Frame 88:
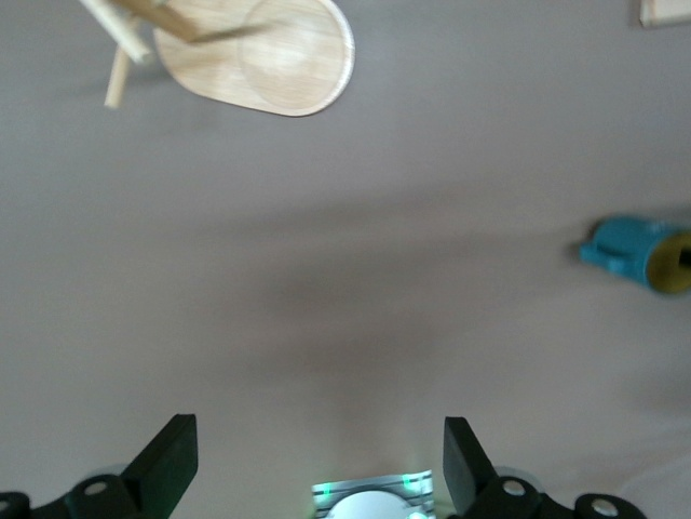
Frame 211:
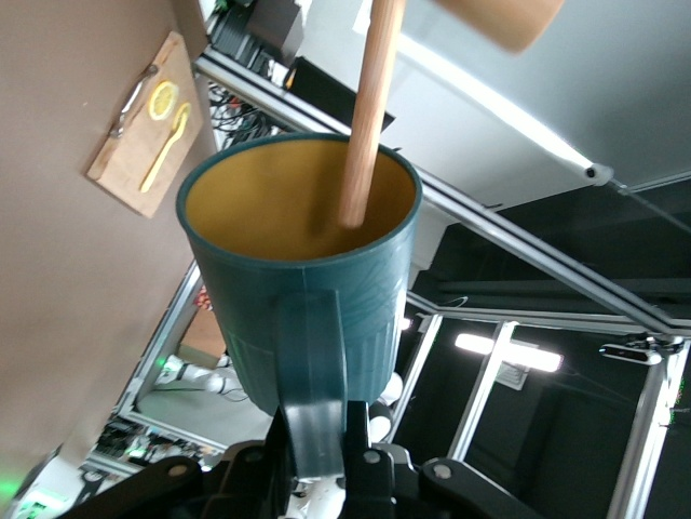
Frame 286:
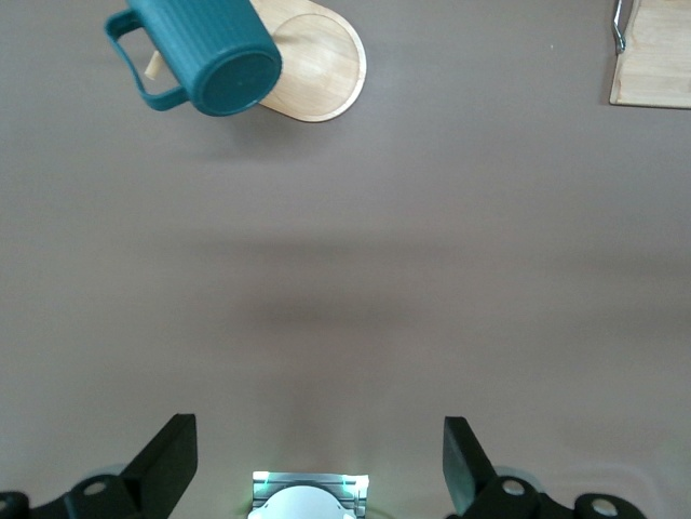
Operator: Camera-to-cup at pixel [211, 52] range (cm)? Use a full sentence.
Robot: The distance from the camera to the cup at pixel [211, 52] is 27.3 cm.
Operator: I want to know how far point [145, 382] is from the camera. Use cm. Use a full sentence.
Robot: Measured from the camera, point [145, 382] is 64.9 cm away.
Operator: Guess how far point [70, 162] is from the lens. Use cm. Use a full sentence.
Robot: The z-distance from the camera to point [70, 162] is 55.2 cm.
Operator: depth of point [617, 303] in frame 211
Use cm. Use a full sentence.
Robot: The distance from the camera to point [617, 303] in frame 211 is 99.6 cm.
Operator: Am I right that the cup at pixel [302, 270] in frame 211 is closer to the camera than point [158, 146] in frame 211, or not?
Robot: yes
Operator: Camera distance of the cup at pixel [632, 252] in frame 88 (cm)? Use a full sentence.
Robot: The image puts the cup at pixel [632, 252] in frame 88 at a depth of 47.1 cm.
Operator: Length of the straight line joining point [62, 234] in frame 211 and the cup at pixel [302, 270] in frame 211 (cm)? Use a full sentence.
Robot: The distance separating point [62, 234] in frame 211 and the cup at pixel [302, 270] in frame 211 is roughly 59.4 cm.
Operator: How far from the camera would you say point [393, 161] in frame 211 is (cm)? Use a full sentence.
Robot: Along the camera's viewing axis, point [393, 161] in frame 211 is 15.1 cm out.
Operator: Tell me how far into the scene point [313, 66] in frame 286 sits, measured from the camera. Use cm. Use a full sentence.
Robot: The depth of point [313, 66] in frame 286 is 52.6 cm.
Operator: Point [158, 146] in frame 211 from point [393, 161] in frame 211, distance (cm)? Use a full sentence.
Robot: The 3D distance between point [158, 146] in frame 211 and point [393, 161] in frame 211 comes to 67.9 cm.
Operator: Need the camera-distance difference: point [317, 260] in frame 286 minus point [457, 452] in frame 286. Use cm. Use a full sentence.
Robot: Compared with point [457, 452] in frame 286, point [317, 260] in frame 286 is farther from the lens by 47.4 cm.
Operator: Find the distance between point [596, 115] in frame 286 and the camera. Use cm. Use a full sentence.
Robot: The z-distance from the camera to point [596, 115] in frame 286 is 56.1 cm.
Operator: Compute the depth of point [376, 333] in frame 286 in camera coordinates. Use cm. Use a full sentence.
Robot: The depth of point [376, 333] in frame 286 is 64.0 cm.
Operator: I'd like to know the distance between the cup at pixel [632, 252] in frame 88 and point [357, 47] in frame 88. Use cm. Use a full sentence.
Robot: From the cup at pixel [632, 252] in frame 88 to point [357, 47] in frame 88 it is 38.8 cm.
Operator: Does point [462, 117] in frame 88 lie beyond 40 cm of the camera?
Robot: yes
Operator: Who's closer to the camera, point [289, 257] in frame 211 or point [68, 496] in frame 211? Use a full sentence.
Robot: Comparing point [289, 257] in frame 211 with point [68, 496] in frame 211, the nearer to the camera is point [289, 257] in frame 211.
